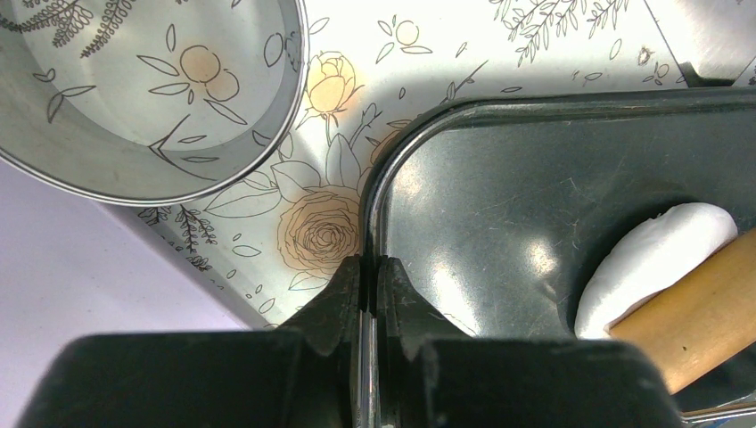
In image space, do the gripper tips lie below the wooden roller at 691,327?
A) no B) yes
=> A
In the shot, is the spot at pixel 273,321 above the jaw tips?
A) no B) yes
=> A
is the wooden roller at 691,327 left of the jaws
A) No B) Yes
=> A
